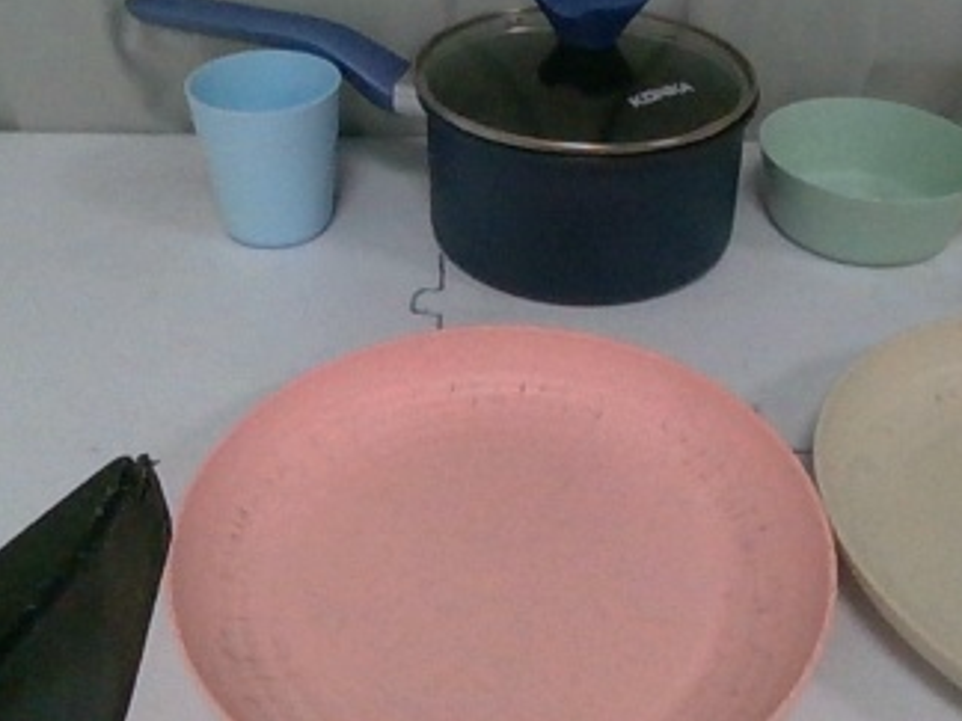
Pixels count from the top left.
Across and up/down, how far is the pink plate at x=500, y=574 from where the TCP is pointing?
(A) left: 14 mm, down: 257 mm (B) left: 14 mm, up: 257 mm
A
How far must the jaws travel forward to reach the level of the pink plate at x=500, y=574?
(A) 499 mm (B) 231 mm
B
